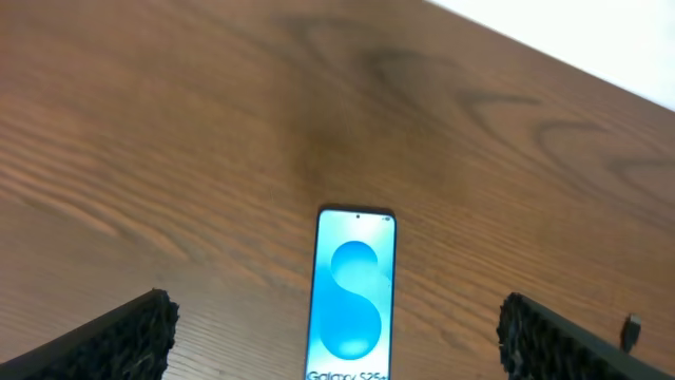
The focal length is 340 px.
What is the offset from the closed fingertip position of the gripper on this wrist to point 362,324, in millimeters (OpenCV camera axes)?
(20, 84, 206)

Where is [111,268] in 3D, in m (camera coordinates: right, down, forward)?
(-0.189, 0.065, 0.280)

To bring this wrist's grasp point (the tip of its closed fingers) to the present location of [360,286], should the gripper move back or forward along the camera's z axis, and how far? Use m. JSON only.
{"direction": "forward", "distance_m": 0.212}

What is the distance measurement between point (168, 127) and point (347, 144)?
16.6 centimetres

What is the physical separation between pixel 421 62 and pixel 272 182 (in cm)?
20.6

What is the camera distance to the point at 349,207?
327 mm

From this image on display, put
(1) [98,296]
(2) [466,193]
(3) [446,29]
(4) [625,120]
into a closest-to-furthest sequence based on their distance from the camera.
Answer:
(1) [98,296] < (2) [466,193] < (3) [446,29] < (4) [625,120]

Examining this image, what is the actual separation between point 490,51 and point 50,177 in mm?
454

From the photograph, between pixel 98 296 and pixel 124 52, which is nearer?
pixel 98 296

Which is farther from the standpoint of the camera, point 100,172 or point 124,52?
point 124,52

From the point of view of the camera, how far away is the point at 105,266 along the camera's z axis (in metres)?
0.279

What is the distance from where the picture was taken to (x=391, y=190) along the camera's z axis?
1.107ft

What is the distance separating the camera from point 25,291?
10.46 inches

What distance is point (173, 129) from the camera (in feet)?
1.013

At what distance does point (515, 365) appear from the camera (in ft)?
0.287

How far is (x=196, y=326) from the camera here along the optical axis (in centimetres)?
28.4

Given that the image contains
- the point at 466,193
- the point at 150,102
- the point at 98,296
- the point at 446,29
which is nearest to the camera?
the point at 98,296

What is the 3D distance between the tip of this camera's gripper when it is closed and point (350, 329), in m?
0.222

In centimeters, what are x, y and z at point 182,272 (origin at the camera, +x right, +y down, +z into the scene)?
(-13.4, 7.0, 28.9)

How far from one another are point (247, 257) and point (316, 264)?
0.062 metres

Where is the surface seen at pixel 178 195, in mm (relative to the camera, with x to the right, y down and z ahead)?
(-142, 5, 300)

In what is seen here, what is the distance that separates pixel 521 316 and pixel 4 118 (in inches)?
15.48

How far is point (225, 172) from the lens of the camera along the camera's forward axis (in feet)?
1.019

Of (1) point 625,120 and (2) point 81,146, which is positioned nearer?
(2) point 81,146

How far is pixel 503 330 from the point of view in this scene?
9.4 centimetres

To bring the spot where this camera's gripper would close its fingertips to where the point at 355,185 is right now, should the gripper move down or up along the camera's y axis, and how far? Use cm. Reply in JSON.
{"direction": "up", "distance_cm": 3.9}

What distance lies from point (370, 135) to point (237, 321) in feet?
0.690
